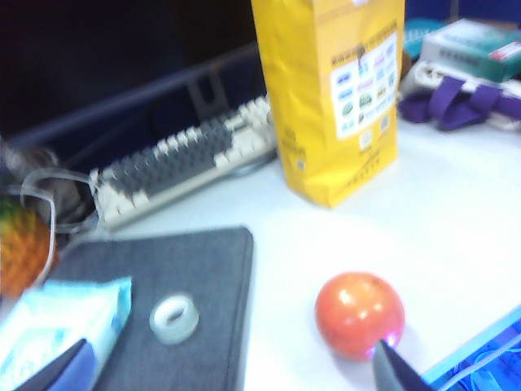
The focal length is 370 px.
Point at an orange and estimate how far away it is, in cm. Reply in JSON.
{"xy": [358, 314], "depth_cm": 29.9}
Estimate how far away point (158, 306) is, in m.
0.407
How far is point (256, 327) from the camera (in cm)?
38.9
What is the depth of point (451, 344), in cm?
32.9
